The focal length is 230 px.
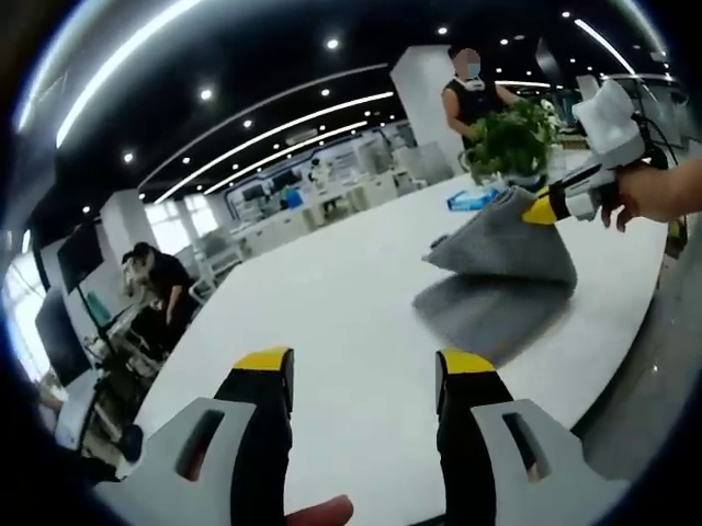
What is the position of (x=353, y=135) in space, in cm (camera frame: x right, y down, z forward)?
(-16.0, -296.2, 520.4)

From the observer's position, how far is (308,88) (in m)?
3.363

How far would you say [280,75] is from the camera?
2.572 metres

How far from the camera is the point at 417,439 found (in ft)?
0.532

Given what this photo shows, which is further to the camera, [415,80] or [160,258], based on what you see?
[415,80]

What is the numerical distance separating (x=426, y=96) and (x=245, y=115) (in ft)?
10.222

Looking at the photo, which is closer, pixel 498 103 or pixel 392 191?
pixel 498 103

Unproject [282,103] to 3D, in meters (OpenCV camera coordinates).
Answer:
(-1.449, -2.834, 3.494)

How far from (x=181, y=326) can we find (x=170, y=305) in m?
0.188

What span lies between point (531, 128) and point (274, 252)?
1.186m

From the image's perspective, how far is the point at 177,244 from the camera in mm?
3878

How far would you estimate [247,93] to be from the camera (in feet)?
8.584

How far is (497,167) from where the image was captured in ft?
1.971

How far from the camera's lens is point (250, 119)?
3456 millimetres

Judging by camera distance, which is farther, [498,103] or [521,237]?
[498,103]

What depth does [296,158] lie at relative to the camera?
5093 mm

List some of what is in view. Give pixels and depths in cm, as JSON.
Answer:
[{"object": "towel", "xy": [500, 267], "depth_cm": 28.3}]

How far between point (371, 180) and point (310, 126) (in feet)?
10.226
